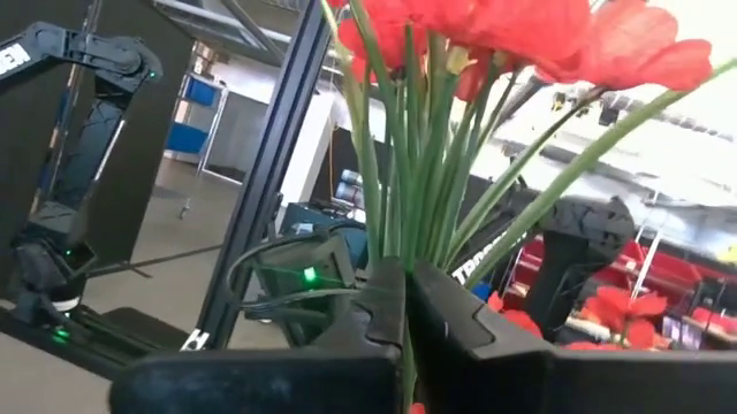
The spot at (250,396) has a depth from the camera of 1.4 inches.
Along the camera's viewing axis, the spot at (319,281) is 12.2 inches out.
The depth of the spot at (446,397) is 2.7 inches.
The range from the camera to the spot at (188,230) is 150.1 inches.
